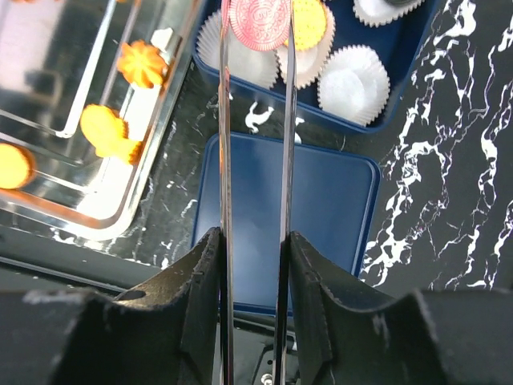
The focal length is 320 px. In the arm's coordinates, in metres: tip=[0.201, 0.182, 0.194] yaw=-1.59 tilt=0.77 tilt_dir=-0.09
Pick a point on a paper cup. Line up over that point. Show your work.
Paper cup: pixel (255, 67)
Where the gripper would land: (247, 196)
Gap right in the image: about 0.009 m
Gap up in the image: about 0.127 m
Image right, in the arm's axes = (cos(yaw), sin(yaw)) = (cos(-1.59), sin(-1.59)) = (-0.019, -1.000)
Image up, in the arm's axes = (-sin(yaw), cos(yaw)) = (1.000, -0.019)
Move = gap right * image right + gap up * image up = 0.009 * (-0.019, -1.000) + 0.127 * (1.000, -0.019) = (0.127, -0.011) m
New position = tip + move = (0.201, 0.182) + (0.127, -0.011) = (0.328, 0.171) m
Distance to move = sqrt(0.127^2 + (-0.011)^2) = 0.127 m
Already lined up (within 0.02 m)? 0.127 >= 0.02, so no
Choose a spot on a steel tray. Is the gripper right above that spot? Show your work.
Steel tray: pixel (59, 46)
Where the gripper would land: (247, 196)
Gap right in the image: about -0.176 m
Gap up in the image: about 0.148 m
Image right, in the arm's axes = (cos(yaw), sin(yaw)) = (cos(-1.59), sin(-1.59)) = (-0.019, -1.000)
Image up, in the arm's axes = (-sin(yaw), cos(yaw)) = (1.000, -0.019)
Move = gap right * image right + gap up * image up = -0.176 * (-0.019, -1.000) + 0.148 * (1.000, -0.019) = (0.151, 0.173) m
New position = tip + move = (0.201, 0.182) + (0.151, 0.173) = (0.352, 0.355) m
Distance to move = sqrt(0.151^2 + 0.173^2) = 0.230 m
Lined up (within 0.02 m)? 0.230 >= 0.02, so no
